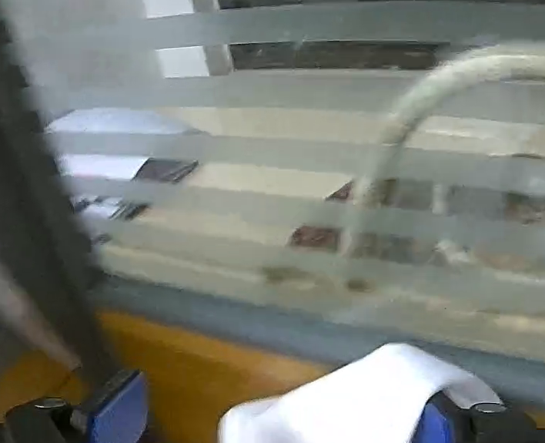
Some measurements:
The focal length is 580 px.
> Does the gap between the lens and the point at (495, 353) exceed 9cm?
Yes.
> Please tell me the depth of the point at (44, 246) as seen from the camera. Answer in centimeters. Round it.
24cm.
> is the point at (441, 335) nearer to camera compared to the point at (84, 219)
Yes.
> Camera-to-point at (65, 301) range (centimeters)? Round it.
25cm.
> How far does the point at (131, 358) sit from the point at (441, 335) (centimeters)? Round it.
15cm.
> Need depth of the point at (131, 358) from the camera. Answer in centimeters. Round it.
26cm.
